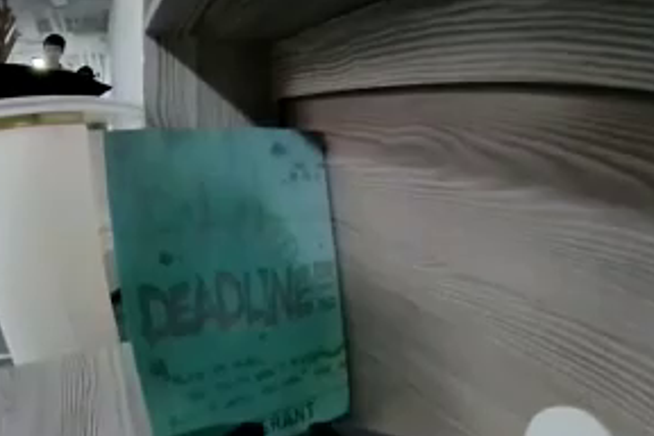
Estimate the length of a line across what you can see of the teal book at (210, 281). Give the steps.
Actual size ~ 16.7 cm
Edge pixels: (118, 291), (337, 268)
Apparent size = sqrt((337 - 118)**2 + (291 - 268)**2) = 220 px
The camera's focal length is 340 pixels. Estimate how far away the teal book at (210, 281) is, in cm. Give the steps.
Depth = focal length * actual size / apparent size = 340 * 16.7 / 220 = 25.8 cm
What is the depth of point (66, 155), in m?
0.615
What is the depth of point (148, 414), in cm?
21.7
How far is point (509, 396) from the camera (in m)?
0.160
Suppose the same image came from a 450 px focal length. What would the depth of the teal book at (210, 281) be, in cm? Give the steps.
Depth = focal length * actual size / apparent size = 450 * 16.7 / 220 = 34.2 cm
